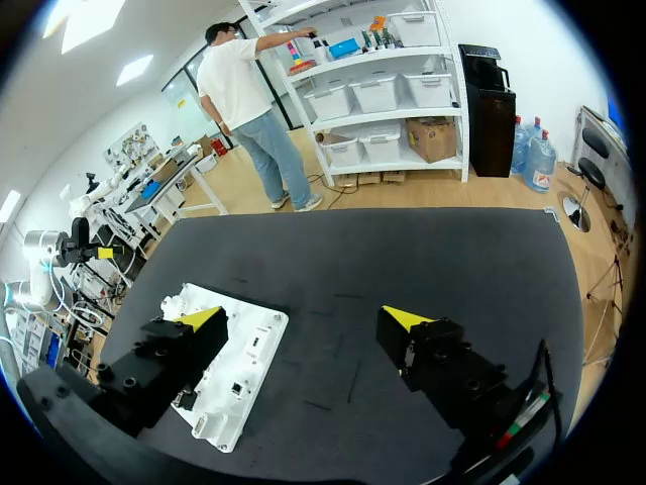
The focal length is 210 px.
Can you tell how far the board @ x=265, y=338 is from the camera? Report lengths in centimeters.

The board @ x=265, y=338 sits about 26.3 centimeters away.

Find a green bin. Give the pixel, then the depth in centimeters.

This image doesn't seem to have a green bin in it.

